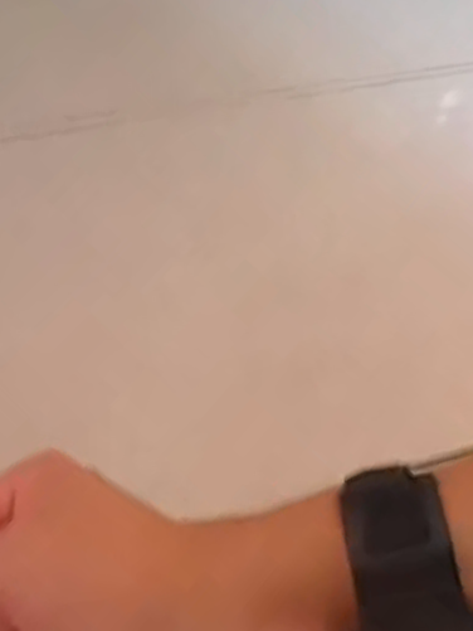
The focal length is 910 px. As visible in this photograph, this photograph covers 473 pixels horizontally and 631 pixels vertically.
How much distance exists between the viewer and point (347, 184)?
874 mm

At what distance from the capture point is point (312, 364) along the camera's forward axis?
85.4 centimetres

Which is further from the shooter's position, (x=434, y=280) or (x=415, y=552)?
(x=434, y=280)

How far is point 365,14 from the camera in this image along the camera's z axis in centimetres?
106.4

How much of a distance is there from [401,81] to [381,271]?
0.655 ft

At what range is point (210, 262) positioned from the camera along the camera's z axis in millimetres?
863

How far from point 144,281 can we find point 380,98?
0.963ft

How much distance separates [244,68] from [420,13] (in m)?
0.227

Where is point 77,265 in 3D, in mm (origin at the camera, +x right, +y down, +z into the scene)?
(-144, -48, 855)

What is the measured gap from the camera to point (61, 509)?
1.120 feet

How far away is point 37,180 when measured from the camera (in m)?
0.851

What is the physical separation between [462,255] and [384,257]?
76mm

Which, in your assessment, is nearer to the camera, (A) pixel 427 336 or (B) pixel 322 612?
(B) pixel 322 612

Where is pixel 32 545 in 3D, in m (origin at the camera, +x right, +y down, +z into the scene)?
(-0.069, 0.077, 0.335)

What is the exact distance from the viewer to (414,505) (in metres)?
0.329

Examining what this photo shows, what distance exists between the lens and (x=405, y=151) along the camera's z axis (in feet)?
2.885

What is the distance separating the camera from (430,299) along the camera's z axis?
2.816ft

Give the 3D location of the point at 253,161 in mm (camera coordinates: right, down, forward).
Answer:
(16, -148, 868)

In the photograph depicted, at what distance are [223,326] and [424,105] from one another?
0.303m

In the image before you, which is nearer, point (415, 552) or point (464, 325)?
point (415, 552)

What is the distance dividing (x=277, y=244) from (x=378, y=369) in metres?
0.149
